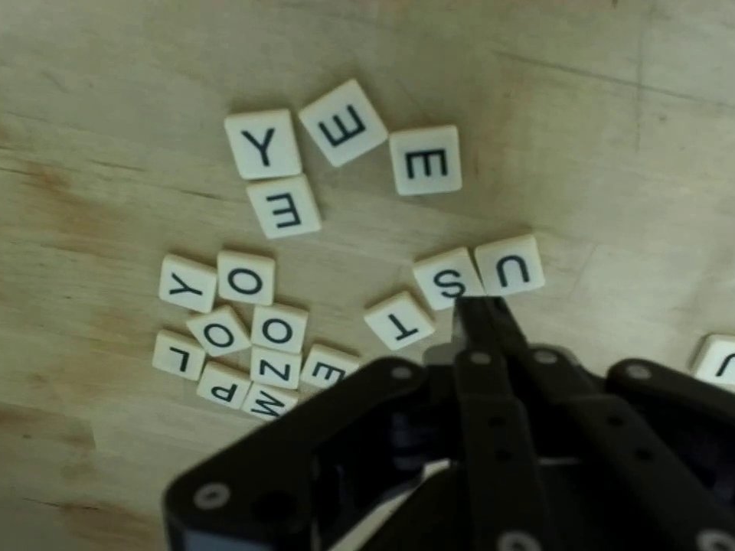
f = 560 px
Any idea how wide the tile @ [342, 121] is, in centimetres?
1.9 cm
